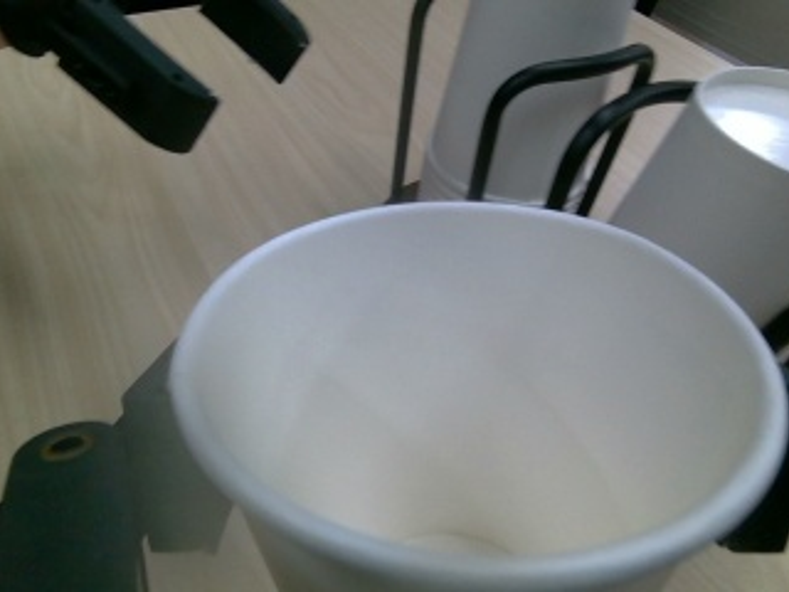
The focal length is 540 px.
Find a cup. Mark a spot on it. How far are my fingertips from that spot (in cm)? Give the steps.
Where the fingertips would meet: pixel (440, 336), depth ~ 11.2 cm
Cup: pixel (479, 395), depth ~ 10.1 cm
Ahead = object depth - fingertip depth = 10.1 - 11.2 = -1.1 cm
Right of the fingertips ~ 0.7 cm
Down from the fingertips ~ 1.0 cm
Distance = sqrt(ahead**2 + right**2 + down**2) = sqrt((-1.1)**2 + 0.7**2 + 1.0**2) = 1.6 cm
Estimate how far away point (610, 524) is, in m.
0.085
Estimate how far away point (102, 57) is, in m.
0.139
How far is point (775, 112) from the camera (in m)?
0.129
